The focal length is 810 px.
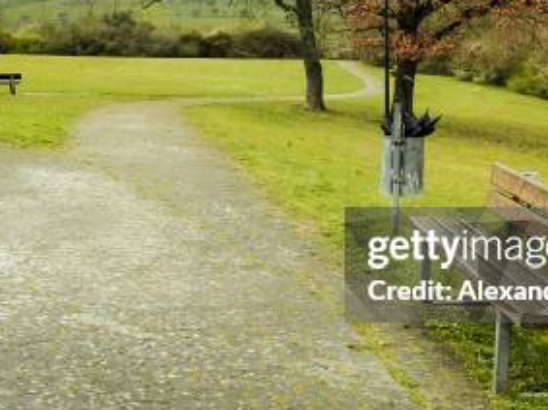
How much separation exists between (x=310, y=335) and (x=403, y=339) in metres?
0.83

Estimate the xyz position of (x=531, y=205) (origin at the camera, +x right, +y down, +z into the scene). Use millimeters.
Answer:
(2452, -3, 7924)

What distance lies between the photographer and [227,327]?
7.51m

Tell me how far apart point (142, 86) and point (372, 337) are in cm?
3653

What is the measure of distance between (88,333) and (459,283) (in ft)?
13.8

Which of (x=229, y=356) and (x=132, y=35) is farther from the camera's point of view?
(x=132, y=35)

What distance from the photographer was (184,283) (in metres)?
8.74

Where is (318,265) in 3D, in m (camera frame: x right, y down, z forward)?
(0.51, 0.70, 9.67)

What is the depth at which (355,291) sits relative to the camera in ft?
28.8

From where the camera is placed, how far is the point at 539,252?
7.53 metres

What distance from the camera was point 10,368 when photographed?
6.39 metres

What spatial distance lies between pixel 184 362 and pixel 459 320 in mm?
2754

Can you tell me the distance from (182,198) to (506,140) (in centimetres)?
1681

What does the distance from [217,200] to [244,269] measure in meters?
3.75

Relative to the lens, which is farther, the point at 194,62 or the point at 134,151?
the point at 194,62

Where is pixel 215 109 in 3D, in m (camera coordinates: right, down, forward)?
(-2.08, -3.43, 28.81)

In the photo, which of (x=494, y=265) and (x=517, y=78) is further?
(x=517, y=78)

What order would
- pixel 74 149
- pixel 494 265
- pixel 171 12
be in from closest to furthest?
pixel 494 265, pixel 74 149, pixel 171 12

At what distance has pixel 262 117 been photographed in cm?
2646

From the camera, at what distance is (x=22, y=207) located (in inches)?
462

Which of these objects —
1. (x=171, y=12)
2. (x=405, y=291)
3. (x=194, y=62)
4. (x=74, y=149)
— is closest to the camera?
(x=405, y=291)

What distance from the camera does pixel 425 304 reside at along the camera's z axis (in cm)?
830

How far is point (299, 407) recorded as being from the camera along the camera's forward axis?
19.6 feet
